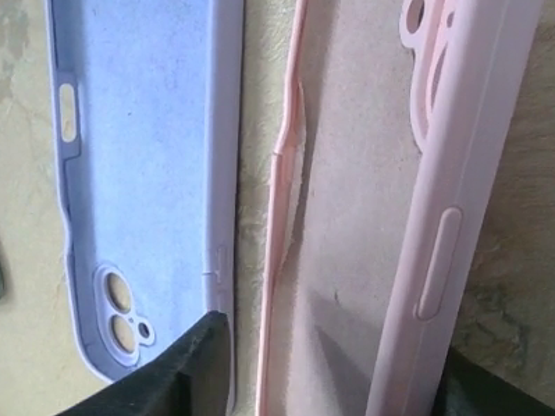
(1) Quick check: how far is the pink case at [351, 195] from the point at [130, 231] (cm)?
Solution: approx. 10.3 cm
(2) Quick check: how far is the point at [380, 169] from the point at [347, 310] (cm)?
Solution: approx. 3.4 cm
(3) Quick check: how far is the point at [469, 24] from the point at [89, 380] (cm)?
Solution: approx. 23.5 cm
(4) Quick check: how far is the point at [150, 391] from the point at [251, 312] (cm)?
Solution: approx. 9.4 cm
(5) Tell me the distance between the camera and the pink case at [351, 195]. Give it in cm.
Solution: approx. 13.5 cm
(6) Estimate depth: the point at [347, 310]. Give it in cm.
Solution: approx. 13.6 cm
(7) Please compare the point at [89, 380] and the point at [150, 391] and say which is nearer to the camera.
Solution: the point at [150, 391]
